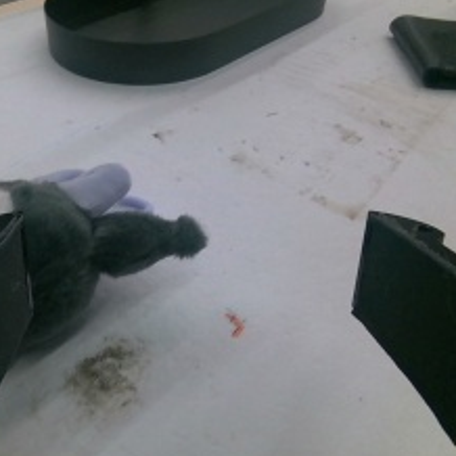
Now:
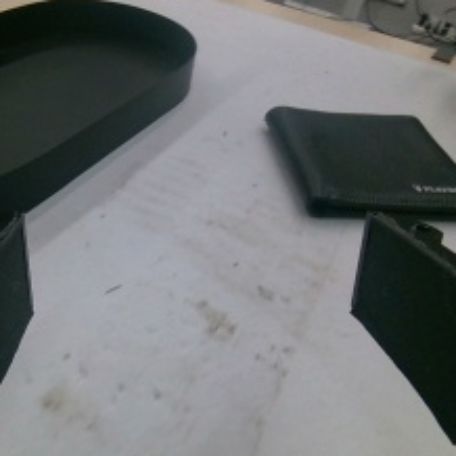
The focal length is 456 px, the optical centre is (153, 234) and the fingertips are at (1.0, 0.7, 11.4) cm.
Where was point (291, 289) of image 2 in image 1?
[407, 123]
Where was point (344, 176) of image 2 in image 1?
out of view
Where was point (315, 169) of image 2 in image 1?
[433, 53]
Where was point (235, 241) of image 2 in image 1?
[362, 97]
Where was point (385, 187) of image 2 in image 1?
out of view
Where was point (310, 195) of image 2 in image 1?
[427, 68]
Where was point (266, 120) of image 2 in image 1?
[391, 28]
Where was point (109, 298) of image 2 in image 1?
[270, 118]
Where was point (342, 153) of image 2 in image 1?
out of view
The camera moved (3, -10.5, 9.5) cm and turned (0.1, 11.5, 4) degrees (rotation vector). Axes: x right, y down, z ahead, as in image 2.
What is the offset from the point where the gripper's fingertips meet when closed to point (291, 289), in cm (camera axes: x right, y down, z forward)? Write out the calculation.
Match in image 1: (407, 123)
Lens distortion: small
Corrected for the turn = (407, 123) rotated by (-0.1, -11.5, -4) degrees = (290, 120)
Parallax in y = 120 - 289 = -169 px
Pixels from centre = 120 - 234 = -114 px
Depth = (focal length · move down - pixels from centre · move ahead) / parallax = (456 · (-10.5) - (-114) · 9.5) / (-169) = (-4788 - (-1083)) / (-169) = -3705 / (-169) = 21.9 cm
Right of the camera = (x - centre x) · depth / focal length = (291 - 153) · 21.9 / 456 = 6.6 cm
Down from the camera = (y - centre y) · depth / focal length = (289 - 234) · 21.9 / 456 = 2.6 cm
From the fingertips = (right, down, depth) - fingertips = (6.6, 2.6, 21.9) - (1.0, 0.7, 11.4) = (5.6, 1.9, 10.5) cm
Between the fingers? no
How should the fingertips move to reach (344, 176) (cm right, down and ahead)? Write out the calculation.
Match in image 1: out of view, so can't triangulate
Estimated depth ≈ 26.3 cm
Right of the camera = (x - centre x) · depth / focal length = (344 - 153) · 26.3 / 456 = 11.0 cm
Down from the camera = (y - centre y) · depth / focal length = (176 - 234) · 26.3 / 456 = -3.3 cm
From the fingertips = (right, down, depth) - fingertips = (11.0, -3.3, 26.3) - (1.0, 0.7, 11.4) = (10.0, -4.0, 14.9) cm
Between the fingers? no
